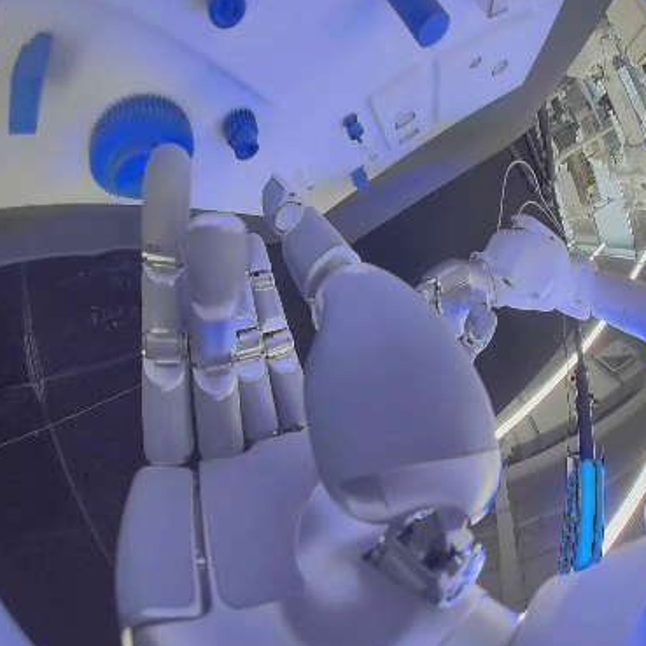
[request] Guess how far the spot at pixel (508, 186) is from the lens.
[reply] about 57 centimetres
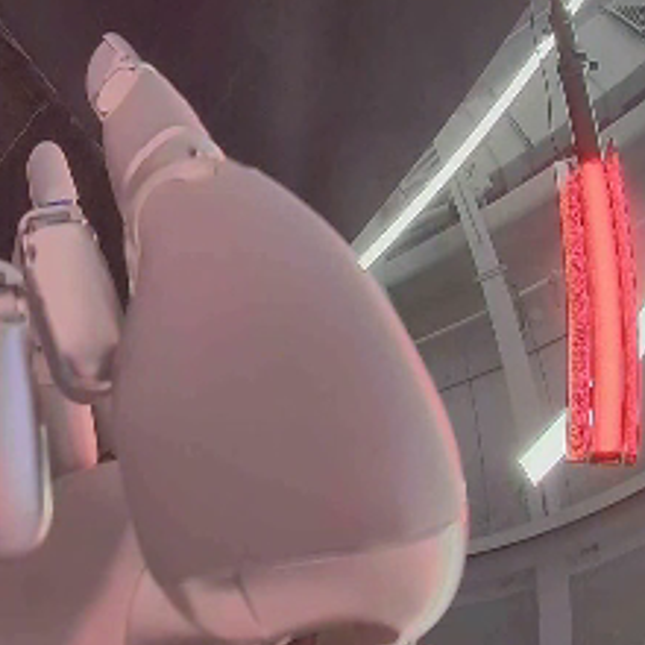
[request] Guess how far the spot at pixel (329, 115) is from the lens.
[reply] about 119 centimetres
